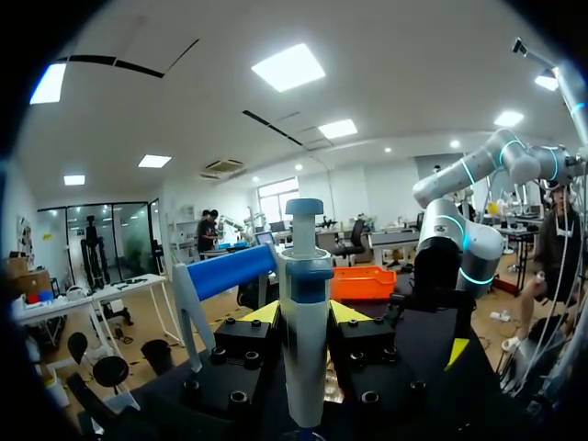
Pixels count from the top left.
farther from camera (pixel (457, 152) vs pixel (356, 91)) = Pixel (457, 152).
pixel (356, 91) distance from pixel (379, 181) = 3.43 m.
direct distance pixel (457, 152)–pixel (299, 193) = 5.05 m.
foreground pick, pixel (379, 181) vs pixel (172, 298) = Pixel (172, 298).
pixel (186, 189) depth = 4.51 m.
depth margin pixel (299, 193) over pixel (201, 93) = 4.31 m.
